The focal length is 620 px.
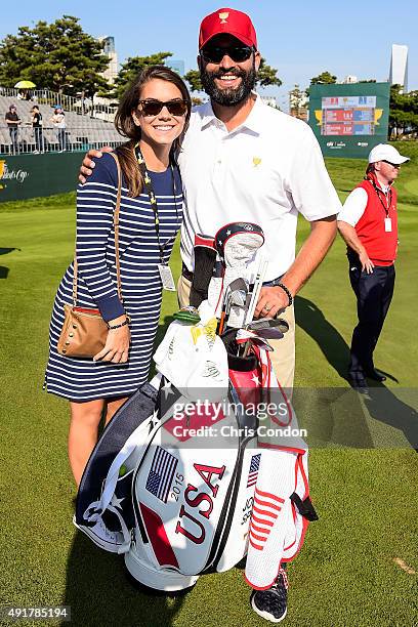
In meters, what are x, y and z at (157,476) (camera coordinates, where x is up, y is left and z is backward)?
(-0.62, 0.20, -2.39)

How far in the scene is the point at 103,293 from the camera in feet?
8.52

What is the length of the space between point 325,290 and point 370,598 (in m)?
5.67

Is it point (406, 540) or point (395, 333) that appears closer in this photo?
point (406, 540)

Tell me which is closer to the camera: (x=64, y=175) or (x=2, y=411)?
(x=2, y=411)

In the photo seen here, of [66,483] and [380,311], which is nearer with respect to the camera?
[66,483]

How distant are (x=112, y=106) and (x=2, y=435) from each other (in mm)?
45303

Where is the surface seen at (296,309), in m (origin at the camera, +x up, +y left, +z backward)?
(0.04, -1.01, -7.20)

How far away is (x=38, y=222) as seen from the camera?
42.5 feet

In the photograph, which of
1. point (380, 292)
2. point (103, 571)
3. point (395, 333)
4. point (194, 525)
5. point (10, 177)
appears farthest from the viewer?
point (10, 177)

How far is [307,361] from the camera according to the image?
5633 mm

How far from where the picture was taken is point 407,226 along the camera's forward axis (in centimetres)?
1355

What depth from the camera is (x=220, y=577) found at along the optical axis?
9.15ft

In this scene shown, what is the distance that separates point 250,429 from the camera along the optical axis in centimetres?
226

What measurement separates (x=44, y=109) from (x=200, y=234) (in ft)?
109

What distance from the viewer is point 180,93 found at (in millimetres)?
2635

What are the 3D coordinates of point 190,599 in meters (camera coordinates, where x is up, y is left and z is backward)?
(-1.21, 0.08, -2.64)

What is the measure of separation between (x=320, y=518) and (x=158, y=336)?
308cm

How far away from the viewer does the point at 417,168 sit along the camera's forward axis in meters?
32.1

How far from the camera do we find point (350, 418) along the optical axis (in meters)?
4.55

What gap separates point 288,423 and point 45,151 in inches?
827

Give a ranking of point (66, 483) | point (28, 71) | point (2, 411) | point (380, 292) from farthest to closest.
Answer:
point (28, 71)
point (380, 292)
point (2, 411)
point (66, 483)

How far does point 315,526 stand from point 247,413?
1.20 meters
